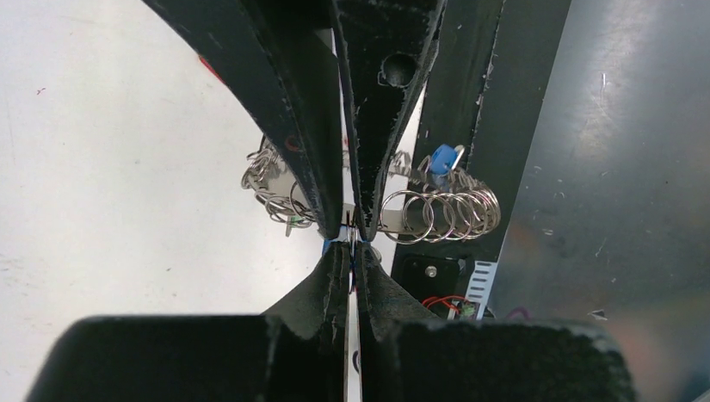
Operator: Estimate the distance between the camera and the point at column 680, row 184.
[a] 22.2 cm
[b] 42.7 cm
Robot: b
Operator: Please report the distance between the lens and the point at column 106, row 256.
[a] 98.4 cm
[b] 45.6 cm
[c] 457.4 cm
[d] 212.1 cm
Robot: b
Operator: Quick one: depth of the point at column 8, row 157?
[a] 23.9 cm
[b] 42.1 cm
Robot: b
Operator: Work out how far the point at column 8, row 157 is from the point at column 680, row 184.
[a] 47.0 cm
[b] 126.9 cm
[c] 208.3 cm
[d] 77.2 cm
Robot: d
